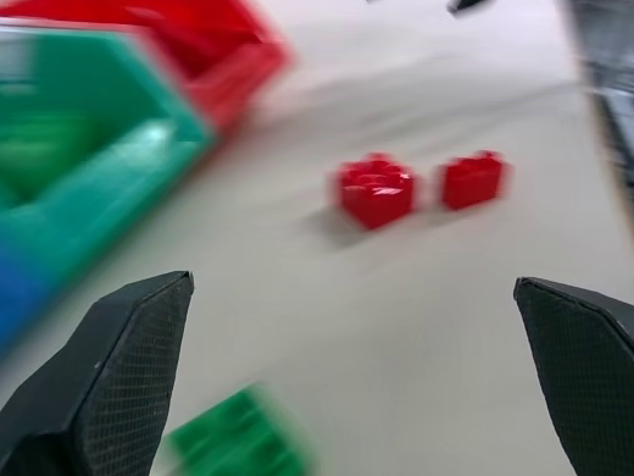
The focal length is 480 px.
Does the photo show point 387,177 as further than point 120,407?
Yes

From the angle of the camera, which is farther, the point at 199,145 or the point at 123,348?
the point at 199,145

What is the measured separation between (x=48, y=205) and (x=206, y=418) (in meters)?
0.11

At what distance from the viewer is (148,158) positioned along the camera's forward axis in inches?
8.88

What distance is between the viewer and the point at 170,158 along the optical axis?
234 millimetres

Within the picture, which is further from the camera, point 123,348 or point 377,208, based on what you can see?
point 377,208

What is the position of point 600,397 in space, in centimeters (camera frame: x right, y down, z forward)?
(4.3, 2.4, 7.1)

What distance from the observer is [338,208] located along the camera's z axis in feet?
0.84

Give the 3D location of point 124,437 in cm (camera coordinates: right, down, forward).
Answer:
(-2.7, 2.8, 6.6)

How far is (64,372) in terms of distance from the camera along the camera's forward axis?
0.06m

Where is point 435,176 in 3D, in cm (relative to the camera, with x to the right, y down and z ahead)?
(6.8, -3.5, 27.5)

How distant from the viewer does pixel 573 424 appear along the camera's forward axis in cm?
7.7

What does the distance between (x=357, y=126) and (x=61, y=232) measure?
0.20m

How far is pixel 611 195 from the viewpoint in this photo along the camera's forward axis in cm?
25.3

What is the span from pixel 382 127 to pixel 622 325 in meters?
0.27

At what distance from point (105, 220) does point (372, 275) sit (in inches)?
4.54

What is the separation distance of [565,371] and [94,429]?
0.245 ft

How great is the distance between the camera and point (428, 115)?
1.099 feet

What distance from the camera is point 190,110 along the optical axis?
0.25 meters

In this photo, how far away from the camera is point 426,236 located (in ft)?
0.77

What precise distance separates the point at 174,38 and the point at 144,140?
0.15m

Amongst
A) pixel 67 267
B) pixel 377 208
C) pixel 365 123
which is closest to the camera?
pixel 67 267

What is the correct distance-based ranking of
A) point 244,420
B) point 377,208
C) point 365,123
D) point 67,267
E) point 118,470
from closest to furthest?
point 118,470 < point 244,420 < point 67,267 < point 377,208 < point 365,123
